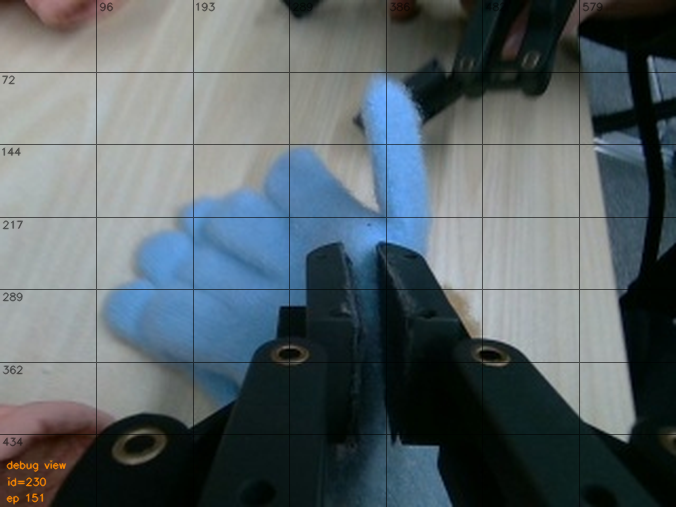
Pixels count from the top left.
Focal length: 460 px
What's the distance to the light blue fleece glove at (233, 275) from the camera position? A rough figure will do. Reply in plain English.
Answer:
It's 154 millimeters away.
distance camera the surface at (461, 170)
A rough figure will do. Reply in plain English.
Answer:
213 millimeters or so.
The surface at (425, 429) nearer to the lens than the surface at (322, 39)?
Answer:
yep
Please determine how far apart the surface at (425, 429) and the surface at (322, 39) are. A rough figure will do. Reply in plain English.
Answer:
The distance is about 211 millimeters.
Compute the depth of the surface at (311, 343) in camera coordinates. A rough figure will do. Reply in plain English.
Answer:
Estimated at 75 millimeters.
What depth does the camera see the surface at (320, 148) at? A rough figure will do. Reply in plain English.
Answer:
It's roughly 201 millimeters from the lens.
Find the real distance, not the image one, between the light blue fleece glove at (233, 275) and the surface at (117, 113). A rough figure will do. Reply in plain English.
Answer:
~91 millimeters
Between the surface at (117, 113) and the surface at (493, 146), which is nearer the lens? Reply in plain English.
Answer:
The surface at (117, 113) is nearer.
